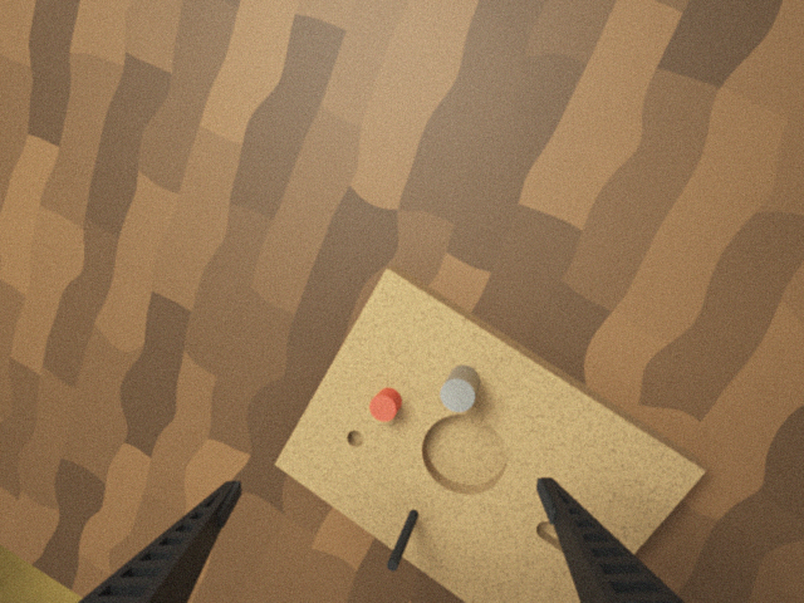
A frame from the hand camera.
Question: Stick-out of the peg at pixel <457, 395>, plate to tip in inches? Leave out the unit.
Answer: 0.8

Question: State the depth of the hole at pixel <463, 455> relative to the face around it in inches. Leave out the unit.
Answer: 0.4

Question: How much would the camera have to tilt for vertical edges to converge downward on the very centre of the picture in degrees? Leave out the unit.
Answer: 17

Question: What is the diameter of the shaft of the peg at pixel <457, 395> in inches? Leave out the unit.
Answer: 0.6

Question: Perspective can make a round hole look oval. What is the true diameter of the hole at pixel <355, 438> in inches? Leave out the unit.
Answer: 0.3

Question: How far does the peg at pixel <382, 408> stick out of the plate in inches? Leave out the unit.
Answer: 0.4

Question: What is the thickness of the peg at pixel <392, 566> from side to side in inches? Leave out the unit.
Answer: 0.2

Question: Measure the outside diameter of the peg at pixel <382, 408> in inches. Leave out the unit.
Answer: 0.5

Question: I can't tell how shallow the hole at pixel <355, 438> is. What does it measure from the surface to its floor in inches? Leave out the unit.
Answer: 0.2

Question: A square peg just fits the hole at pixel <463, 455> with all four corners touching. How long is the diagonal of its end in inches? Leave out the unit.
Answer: 1.6

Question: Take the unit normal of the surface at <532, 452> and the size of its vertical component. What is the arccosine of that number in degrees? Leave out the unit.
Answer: 0

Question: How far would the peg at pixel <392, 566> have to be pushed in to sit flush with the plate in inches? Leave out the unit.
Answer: 1.6

